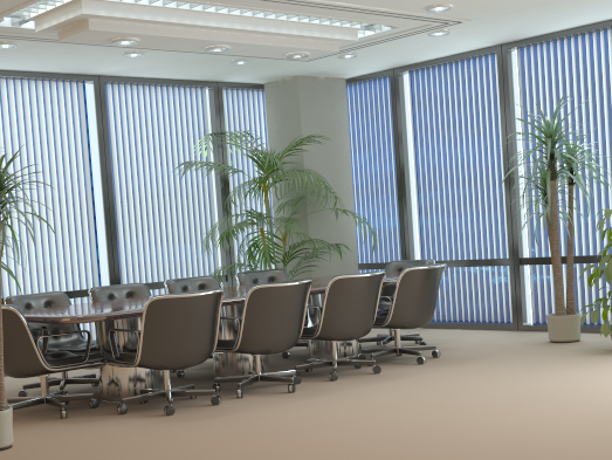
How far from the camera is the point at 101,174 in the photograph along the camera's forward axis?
11.0 metres

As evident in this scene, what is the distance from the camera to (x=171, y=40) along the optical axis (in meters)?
8.49

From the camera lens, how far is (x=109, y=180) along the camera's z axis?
1107 centimetres

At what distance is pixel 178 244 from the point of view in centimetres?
1183

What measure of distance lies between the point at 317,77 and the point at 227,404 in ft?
19.0

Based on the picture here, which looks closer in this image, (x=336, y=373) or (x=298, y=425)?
(x=298, y=425)

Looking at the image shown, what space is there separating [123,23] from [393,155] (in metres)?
5.11

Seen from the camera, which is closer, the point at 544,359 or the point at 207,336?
the point at 207,336

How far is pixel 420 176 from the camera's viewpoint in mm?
12131

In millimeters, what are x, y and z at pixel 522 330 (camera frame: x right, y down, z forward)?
(2303, 1077, 11039)

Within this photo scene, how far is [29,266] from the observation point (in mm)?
10530

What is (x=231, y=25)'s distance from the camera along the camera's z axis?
8.62m

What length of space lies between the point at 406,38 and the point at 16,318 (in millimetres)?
4917

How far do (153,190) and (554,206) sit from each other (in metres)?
4.42

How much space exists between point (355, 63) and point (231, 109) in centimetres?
169

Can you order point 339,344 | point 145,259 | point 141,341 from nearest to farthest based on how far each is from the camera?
point 141,341
point 339,344
point 145,259

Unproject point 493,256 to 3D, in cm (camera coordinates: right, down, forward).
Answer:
(206, 30, 1147)

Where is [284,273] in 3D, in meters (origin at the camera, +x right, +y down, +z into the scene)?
(-0.22, 0.46, 10.77)

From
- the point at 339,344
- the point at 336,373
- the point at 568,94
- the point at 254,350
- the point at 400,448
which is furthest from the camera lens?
the point at 568,94

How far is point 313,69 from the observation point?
11.8 metres

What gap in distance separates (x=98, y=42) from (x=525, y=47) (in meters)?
4.76

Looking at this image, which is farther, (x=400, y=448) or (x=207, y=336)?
(x=207, y=336)

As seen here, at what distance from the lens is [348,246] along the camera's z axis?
1258cm
